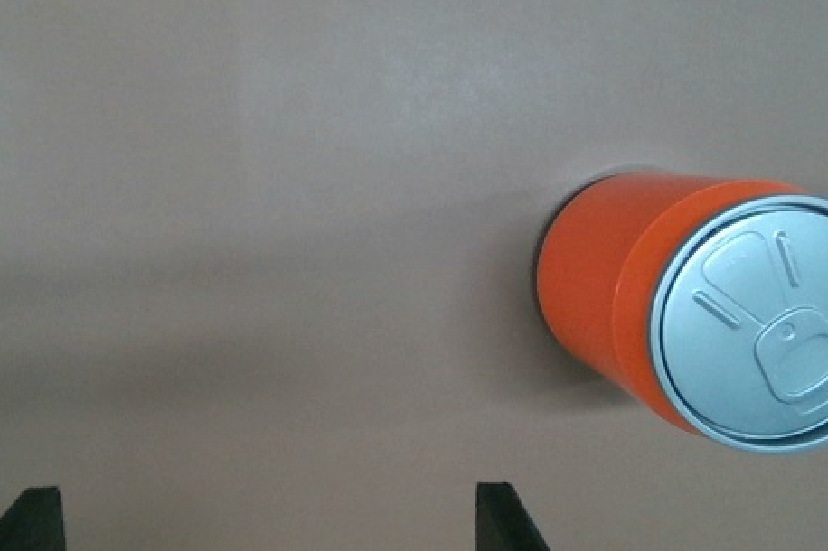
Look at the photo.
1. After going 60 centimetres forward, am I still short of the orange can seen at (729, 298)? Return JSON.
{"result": false}
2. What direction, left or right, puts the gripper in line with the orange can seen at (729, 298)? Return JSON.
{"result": "right"}
